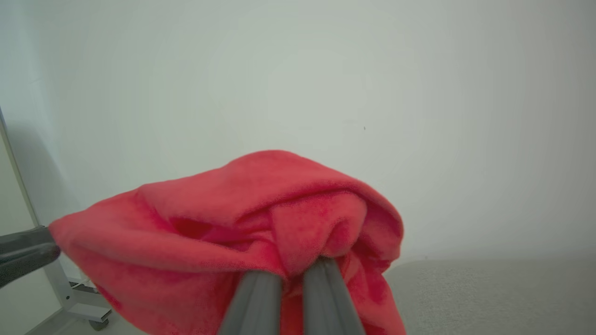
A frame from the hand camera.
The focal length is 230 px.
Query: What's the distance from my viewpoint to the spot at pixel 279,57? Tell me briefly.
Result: 52.3 cm from the camera.
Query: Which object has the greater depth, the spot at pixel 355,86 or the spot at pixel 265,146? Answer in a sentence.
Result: The more distant is the spot at pixel 265,146.
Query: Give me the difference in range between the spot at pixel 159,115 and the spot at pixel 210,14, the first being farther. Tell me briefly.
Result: Roughly 10.8 cm farther from the camera.
